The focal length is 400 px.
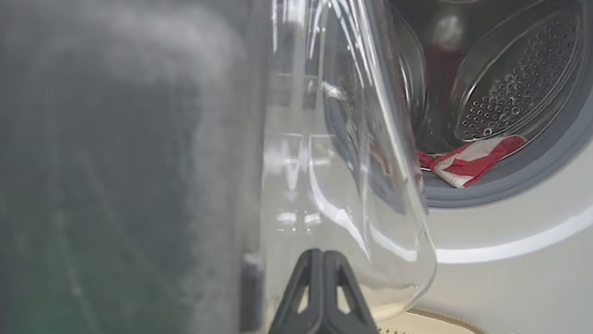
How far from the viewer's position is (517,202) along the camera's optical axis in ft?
1.46

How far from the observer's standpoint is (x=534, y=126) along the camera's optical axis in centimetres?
43.4

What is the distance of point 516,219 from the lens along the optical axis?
17.74 inches

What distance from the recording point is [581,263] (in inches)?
17.24

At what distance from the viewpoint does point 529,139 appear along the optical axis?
434mm

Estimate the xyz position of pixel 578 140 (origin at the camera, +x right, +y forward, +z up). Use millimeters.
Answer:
(295, 397, 29)

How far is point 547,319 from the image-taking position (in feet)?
1.59

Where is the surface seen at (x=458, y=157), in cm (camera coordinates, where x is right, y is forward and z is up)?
(19.8, 47.3, 1.2)

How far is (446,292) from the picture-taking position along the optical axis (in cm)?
51.5

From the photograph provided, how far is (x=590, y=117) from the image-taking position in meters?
0.39

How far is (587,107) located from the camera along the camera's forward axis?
383mm
